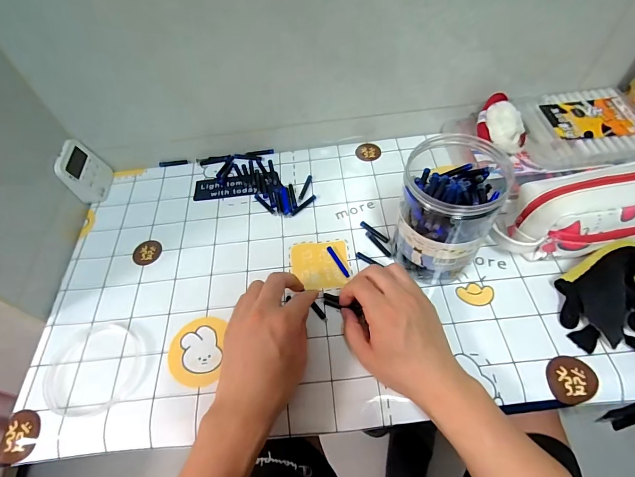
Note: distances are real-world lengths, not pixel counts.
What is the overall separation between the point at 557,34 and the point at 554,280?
336 mm

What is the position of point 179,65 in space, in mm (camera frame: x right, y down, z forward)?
(-202, -252, 513)

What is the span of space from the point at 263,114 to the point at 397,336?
0.401 metres

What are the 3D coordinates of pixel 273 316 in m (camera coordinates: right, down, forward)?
(-0.042, 0.074, 0.336)

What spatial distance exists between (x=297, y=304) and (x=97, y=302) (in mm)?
279

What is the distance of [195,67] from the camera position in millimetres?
516

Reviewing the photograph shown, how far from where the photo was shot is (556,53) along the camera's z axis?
0.500m

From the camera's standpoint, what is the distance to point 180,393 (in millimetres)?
381

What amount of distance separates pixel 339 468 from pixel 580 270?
803mm

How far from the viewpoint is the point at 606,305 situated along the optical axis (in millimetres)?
384

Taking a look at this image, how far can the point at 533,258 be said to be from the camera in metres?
0.432

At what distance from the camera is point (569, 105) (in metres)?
0.525

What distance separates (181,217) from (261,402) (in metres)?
0.324

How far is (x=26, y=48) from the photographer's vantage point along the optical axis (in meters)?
0.454

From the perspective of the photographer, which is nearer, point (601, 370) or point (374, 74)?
point (601, 370)

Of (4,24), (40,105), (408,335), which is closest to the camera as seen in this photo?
(408,335)

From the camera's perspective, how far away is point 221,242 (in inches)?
19.53

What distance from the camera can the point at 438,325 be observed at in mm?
369

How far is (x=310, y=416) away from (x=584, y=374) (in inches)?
11.26

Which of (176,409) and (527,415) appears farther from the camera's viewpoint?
(527,415)

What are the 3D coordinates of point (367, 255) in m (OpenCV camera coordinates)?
(0.066, 0.022, 0.460)

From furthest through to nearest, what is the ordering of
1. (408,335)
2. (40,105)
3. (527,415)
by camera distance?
1. (527,415)
2. (40,105)
3. (408,335)

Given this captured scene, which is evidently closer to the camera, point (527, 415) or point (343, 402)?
point (343, 402)
